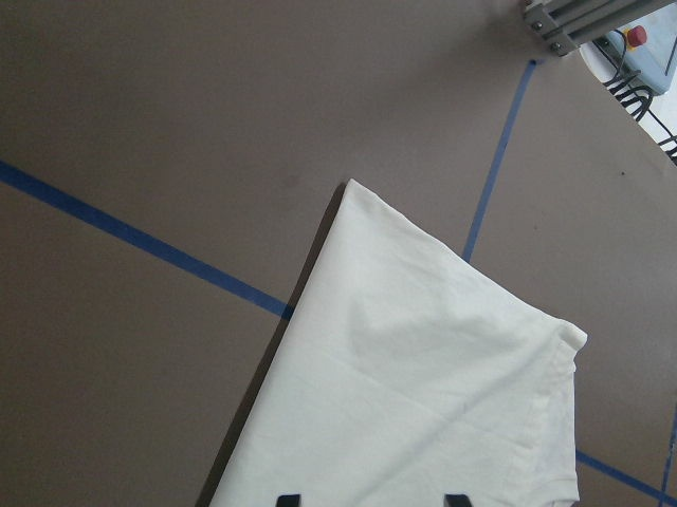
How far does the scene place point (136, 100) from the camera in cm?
30.1

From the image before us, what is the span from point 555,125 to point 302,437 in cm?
39.2

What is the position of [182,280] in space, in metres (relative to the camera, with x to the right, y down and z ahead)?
(-0.098, 0.015, 0.308)

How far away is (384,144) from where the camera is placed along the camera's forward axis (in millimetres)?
391

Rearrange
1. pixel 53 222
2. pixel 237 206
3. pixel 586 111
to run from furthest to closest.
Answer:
pixel 586 111
pixel 237 206
pixel 53 222

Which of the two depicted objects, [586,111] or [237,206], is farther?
[586,111]

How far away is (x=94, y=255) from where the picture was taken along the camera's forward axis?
284mm

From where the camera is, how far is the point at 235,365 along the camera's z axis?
321 millimetres

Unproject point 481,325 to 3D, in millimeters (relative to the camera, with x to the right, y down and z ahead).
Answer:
(125, 61, 432)

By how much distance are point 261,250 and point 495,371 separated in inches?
9.46

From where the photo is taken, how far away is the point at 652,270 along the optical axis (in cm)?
57.6

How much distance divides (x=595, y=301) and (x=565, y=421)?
132 mm

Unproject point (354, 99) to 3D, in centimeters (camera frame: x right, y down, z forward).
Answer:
(1.2, -12.1, 38.0)

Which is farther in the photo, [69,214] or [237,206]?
[237,206]

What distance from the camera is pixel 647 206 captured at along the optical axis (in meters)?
0.58

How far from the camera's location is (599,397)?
20.19 inches

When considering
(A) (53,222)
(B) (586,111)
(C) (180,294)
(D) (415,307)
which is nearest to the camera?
(A) (53,222)

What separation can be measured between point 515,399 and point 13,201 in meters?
0.41

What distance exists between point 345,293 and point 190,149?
0.481ft

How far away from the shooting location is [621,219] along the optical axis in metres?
0.55

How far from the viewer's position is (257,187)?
0.34 m

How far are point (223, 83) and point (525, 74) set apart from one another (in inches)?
12.08

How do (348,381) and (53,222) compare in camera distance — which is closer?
(53,222)
